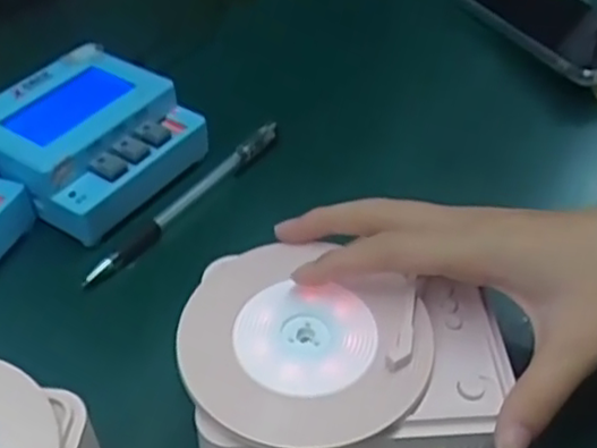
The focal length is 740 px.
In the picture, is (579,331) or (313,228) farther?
(313,228)

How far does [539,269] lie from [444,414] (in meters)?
0.068

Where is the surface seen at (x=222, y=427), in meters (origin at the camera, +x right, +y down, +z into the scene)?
(-0.028, 0.074, 0.272)

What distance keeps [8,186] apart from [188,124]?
0.346 feet

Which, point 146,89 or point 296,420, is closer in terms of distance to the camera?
point 296,420

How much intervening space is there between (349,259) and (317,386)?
5.3 cm

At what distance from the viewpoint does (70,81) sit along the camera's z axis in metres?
0.441

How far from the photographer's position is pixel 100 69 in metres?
0.446

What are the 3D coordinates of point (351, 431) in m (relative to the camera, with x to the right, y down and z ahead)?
(0.019, 0.075, 0.269)

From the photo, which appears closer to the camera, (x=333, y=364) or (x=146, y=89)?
(x=333, y=364)

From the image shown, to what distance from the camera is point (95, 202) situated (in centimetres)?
39.2

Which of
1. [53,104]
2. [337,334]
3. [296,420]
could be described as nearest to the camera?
[296,420]

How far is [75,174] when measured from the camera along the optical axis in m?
0.395

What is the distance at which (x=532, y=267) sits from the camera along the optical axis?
29.2 centimetres

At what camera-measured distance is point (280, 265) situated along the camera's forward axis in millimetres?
334

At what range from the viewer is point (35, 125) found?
16.24 inches

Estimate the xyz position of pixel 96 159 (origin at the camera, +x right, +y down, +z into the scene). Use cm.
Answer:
(-10.8, -3.5, 39.9)

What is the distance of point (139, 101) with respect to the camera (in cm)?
42.3

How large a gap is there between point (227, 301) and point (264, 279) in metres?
0.024

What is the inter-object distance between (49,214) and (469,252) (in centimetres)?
23.0

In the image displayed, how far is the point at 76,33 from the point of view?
0.657m

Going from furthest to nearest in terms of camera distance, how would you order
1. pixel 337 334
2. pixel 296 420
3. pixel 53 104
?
pixel 53 104
pixel 337 334
pixel 296 420

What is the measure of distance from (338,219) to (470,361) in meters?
0.081
